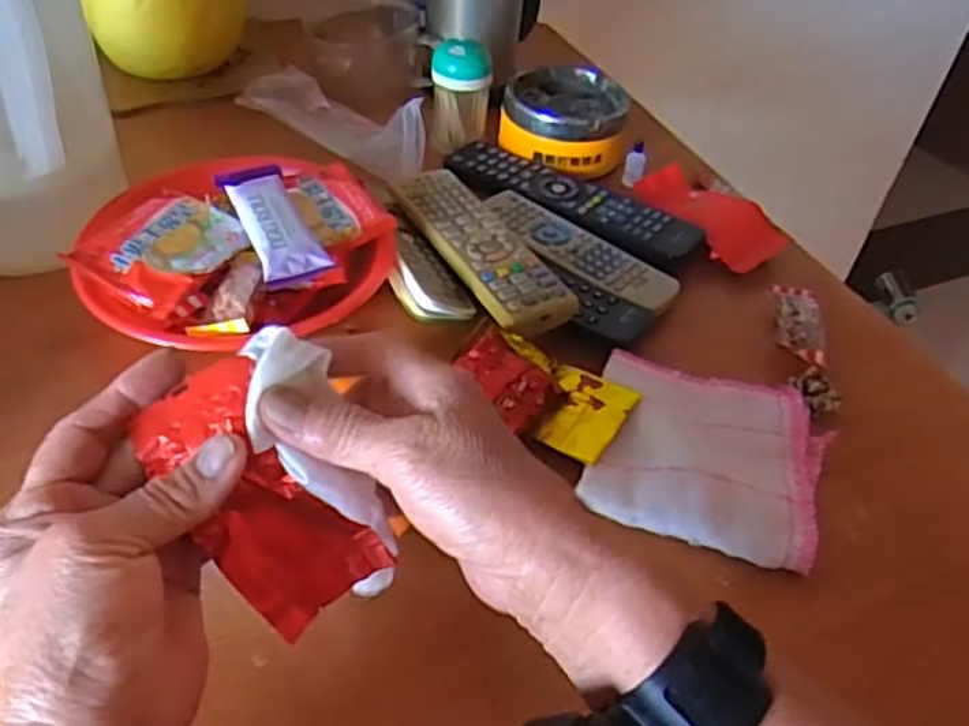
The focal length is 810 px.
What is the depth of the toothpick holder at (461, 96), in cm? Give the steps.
Endpoints: (452, 38), (452, 151)
Actual size ~ 9.1 cm
Apparent size = 151 - 38 = 113 px
Depth = focal length * actual size / apparent size = 810 * 9.1 / 113 = 65.2 cm
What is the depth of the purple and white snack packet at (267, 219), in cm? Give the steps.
Endpoints: (249, 169), (303, 280)
Actual size ~ 7.6 cm
Apparent size = sqrt((303 - 249)**2 + (280 - 169)**2) = 123 px
Depth = focal length * actual size / apparent size = 810 * 7.6 / 123 = 50.0 cm
